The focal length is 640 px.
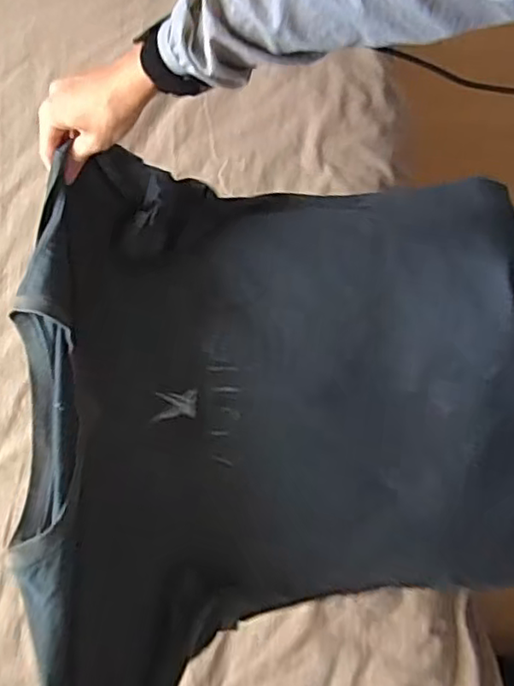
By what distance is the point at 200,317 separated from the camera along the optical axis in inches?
25.23

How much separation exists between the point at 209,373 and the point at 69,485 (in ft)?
0.584

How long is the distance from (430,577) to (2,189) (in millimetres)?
683

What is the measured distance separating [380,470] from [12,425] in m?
0.438

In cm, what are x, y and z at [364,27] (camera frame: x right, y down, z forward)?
(6.8, -19.6, 37.6)

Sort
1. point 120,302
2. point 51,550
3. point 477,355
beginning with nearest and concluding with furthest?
point 51,550, point 120,302, point 477,355

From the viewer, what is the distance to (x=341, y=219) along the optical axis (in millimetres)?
701

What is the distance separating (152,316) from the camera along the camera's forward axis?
0.622 metres

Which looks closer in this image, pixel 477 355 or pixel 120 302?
pixel 120 302

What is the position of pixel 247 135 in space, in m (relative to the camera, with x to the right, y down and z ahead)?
(-0.014, -0.289, 0.859)

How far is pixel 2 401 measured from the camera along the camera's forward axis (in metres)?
0.823

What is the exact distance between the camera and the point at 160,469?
0.649 meters

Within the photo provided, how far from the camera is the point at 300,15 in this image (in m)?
0.375

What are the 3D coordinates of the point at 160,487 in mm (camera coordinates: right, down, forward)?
(-95, 125, 650)

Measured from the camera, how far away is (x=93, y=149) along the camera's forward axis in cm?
51.2

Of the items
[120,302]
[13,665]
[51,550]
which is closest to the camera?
[51,550]

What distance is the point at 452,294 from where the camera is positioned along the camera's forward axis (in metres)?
0.692

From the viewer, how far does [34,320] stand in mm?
531

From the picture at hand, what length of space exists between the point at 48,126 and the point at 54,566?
0.343m

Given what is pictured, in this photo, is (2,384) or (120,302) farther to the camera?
(2,384)

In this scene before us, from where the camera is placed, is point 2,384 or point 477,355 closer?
point 477,355

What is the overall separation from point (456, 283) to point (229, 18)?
0.396m

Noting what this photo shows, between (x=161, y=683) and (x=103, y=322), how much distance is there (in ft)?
0.978
